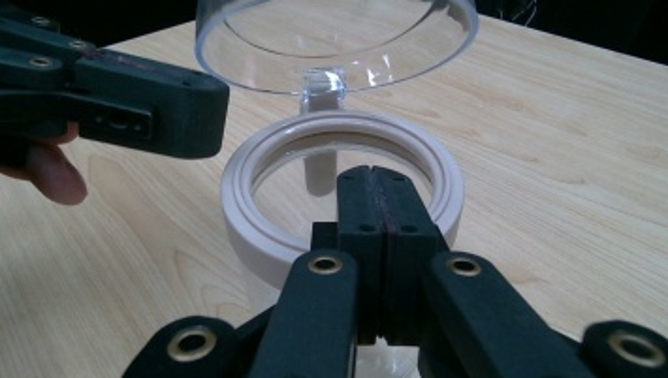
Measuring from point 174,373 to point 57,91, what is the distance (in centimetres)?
9.1

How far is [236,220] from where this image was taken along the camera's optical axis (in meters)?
0.120

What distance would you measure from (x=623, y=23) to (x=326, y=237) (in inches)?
63.60

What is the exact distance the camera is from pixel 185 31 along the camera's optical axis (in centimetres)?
48.4

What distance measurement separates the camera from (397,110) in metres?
0.341

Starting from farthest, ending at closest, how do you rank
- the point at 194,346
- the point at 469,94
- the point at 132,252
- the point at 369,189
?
the point at 469,94, the point at 132,252, the point at 369,189, the point at 194,346

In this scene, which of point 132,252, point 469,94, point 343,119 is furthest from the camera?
point 469,94

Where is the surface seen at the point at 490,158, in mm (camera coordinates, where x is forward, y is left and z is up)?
(290, -111, 21)

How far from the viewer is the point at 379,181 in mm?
100

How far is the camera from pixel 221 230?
24.2 cm

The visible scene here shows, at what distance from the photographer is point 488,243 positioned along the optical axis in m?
0.232

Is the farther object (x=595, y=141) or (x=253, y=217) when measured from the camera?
(x=595, y=141)

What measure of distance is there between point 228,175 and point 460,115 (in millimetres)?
248

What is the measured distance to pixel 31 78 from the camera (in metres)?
0.101

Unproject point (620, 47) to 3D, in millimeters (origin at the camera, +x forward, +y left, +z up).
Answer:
(1318, -933, 461)

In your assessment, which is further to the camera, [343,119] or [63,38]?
[343,119]

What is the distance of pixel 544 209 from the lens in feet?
0.823

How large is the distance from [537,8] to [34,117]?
1.926 metres

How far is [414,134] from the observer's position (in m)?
0.151

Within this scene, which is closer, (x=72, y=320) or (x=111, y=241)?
(x=72, y=320)

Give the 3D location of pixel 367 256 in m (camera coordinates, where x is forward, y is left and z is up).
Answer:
(0.079, -0.006, -0.013)

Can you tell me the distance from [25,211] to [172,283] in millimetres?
123

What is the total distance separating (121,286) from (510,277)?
20.4cm
